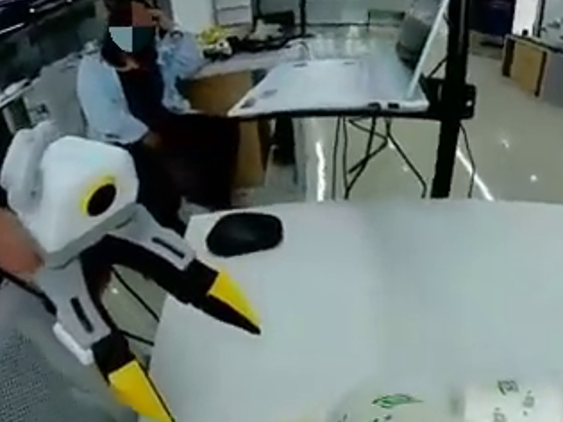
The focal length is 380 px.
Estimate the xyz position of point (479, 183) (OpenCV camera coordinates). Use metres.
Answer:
(1.136, -0.222, 1.984)

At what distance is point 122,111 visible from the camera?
1.31 metres

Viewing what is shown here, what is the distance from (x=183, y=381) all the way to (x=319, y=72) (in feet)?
1.84

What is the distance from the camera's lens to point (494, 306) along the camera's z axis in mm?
364

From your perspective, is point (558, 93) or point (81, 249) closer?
point (81, 249)

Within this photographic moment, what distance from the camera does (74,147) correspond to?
0.663ft

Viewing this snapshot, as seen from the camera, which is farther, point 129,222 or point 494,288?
point 494,288

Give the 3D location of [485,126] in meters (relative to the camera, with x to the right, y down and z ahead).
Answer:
(1.614, -0.807, 2.737)

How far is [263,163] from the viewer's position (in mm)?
1984

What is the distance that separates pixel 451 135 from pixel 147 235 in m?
0.53

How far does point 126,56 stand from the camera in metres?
1.39

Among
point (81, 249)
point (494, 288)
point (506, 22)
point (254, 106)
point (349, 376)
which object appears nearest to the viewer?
point (81, 249)

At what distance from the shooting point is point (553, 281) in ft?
1.27

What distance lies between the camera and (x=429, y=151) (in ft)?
7.54

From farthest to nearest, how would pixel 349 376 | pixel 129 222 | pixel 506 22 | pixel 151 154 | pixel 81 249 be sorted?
1. pixel 506 22
2. pixel 151 154
3. pixel 349 376
4. pixel 129 222
5. pixel 81 249

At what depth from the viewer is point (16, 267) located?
0.23 metres

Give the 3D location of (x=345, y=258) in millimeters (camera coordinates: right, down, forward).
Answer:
(79, 58, 451)

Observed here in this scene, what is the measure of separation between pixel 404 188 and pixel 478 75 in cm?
333.4

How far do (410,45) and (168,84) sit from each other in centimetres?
121.1

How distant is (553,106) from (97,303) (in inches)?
187.23

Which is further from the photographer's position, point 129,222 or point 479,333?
point 479,333

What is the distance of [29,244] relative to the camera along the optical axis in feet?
0.72

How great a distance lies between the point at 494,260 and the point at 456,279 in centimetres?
7.4
